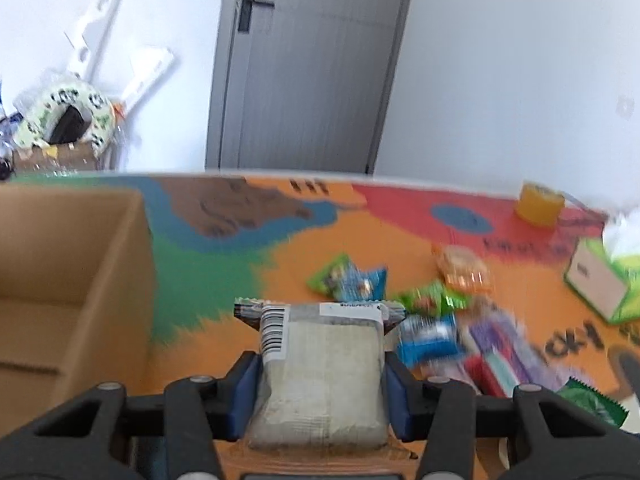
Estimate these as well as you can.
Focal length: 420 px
- Would a student be correct in claiming the camera is closer to the pale grey snack packet at pixel [320, 381] than to the grey door at pixel [314, 26]? Answer in JSON.
- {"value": "yes"}
- Suppose a laser rangefinder on the camera measures both. Which reflection returns later, the grey door at pixel [314, 26] or the pale grey snack packet at pixel [320, 381]? Answer in JSON.
- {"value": "the grey door"}
